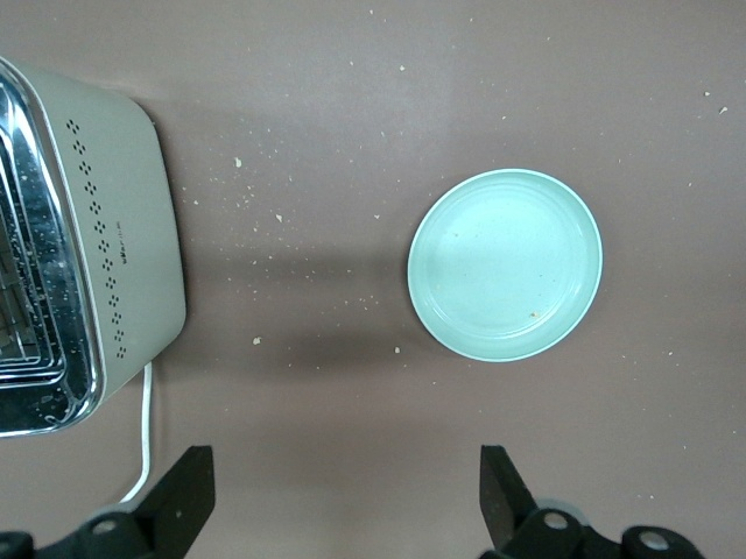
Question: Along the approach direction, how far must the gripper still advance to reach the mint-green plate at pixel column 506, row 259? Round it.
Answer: About 31cm.

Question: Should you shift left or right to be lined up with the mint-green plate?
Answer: Right.

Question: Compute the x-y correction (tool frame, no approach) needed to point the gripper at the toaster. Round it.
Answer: Left 18cm, then up 5cm.

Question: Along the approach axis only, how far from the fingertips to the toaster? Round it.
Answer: About 13cm.

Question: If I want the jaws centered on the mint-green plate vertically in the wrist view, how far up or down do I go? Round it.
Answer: Up 6cm.

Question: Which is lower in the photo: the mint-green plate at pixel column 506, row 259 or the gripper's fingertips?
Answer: The gripper's fingertips.

